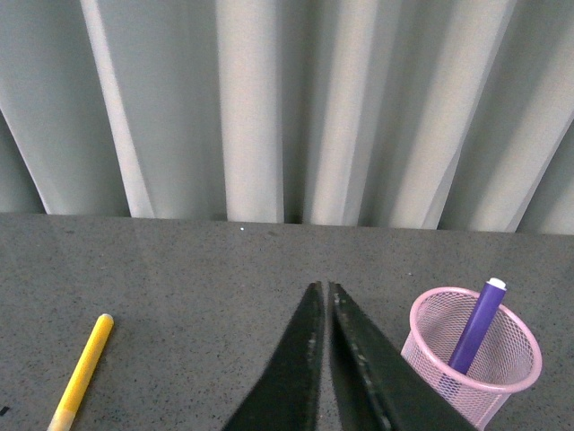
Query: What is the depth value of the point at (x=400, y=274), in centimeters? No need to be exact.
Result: 46
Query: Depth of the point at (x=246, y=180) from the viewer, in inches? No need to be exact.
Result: 20
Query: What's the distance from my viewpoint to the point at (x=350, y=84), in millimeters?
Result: 428
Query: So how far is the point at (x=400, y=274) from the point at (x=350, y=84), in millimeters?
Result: 245
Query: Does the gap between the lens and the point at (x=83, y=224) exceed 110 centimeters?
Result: no
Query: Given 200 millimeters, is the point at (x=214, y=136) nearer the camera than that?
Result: no
